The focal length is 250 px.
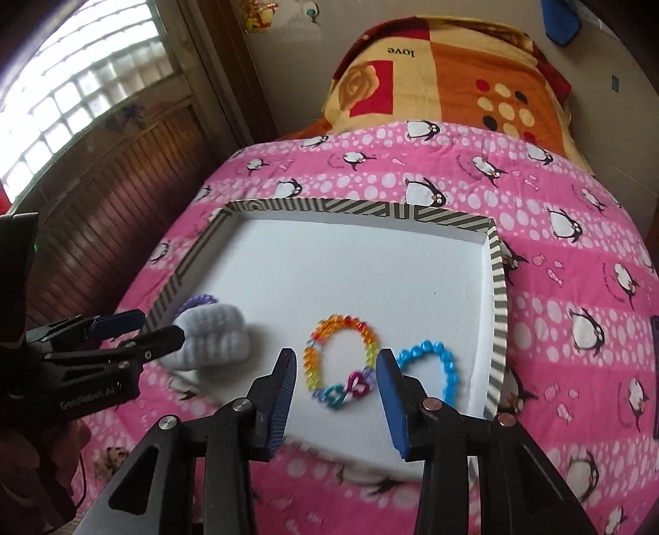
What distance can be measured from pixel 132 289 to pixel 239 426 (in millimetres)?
379

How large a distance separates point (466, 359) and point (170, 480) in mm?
198

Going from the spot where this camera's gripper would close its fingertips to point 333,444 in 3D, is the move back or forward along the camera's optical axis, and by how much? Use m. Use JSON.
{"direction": "forward", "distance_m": 0.032}

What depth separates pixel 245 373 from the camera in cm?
20.7

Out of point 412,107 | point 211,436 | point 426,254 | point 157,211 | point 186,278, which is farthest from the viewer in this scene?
point 157,211

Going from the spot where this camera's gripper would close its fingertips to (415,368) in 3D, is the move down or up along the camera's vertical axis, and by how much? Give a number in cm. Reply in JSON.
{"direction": "down", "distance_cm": 2.1}

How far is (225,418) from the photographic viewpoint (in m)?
0.067

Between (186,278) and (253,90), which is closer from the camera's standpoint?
(186,278)

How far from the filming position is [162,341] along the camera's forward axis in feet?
0.458

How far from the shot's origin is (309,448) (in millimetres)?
133

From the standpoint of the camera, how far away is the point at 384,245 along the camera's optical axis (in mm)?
254

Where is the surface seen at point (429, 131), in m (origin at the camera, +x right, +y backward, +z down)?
(0.145, -0.303, -0.239)

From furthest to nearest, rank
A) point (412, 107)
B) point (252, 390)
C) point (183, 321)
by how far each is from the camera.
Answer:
point (412, 107)
point (183, 321)
point (252, 390)

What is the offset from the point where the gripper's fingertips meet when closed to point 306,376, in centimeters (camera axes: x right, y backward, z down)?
(-2.1, -6.4, 3.1)

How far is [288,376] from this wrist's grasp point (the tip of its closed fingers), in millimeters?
34

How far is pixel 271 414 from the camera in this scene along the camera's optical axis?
0.239 ft

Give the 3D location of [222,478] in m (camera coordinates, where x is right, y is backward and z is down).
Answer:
(-0.026, -0.045, 0.045)

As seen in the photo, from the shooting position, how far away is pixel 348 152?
35.5cm

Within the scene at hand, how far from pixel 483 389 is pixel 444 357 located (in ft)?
0.132

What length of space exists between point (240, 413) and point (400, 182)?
1.005 feet

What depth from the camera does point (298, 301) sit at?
0.238m

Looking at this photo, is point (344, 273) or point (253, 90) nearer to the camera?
point (344, 273)

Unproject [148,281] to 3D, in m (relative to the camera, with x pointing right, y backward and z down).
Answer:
(-0.275, -0.310, -0.015)

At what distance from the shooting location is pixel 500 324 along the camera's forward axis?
0.154 meters

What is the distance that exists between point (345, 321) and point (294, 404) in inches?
3.16

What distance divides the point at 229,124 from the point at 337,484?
800 millimetres

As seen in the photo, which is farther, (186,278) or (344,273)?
(186,278)
